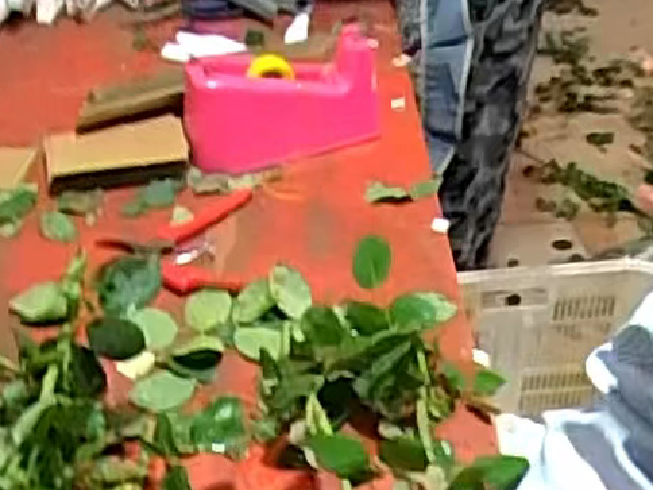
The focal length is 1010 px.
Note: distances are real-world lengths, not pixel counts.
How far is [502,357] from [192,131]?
89.2cm

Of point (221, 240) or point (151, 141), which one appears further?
point (151, 141)

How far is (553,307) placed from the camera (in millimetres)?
1780

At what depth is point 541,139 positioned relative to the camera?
9.415 ft

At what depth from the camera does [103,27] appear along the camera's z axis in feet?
4.369

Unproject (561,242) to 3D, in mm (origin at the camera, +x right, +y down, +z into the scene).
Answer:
(548, -1, 2468)

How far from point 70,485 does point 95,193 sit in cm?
41.5

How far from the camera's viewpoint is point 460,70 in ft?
5.026

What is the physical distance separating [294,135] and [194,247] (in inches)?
8.28

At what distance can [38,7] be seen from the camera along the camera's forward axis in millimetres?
1378

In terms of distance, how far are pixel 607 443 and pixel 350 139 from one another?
846 mm

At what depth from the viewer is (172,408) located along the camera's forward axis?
0.807 m

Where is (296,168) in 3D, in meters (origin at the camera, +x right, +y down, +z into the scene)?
(-0.034, -0.080, 1.094)

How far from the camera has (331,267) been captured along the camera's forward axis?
3.120 feet

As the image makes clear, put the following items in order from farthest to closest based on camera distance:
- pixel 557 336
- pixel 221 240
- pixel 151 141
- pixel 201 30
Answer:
pixel 557 336 > pixel 201 30 > pixel 151 141 > pixel 221 240

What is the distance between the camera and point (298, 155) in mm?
1130

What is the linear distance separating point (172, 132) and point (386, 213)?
9.81 inches

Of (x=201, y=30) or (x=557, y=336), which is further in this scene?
(x=557, y=336)

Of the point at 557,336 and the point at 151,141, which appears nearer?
the point at 151,141

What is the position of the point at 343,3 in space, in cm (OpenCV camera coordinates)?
(1.9, -32.0, 141.3)

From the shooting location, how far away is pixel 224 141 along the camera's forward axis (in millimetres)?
1088

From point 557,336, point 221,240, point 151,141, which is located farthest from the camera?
point 557,336

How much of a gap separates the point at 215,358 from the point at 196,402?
0.046 m
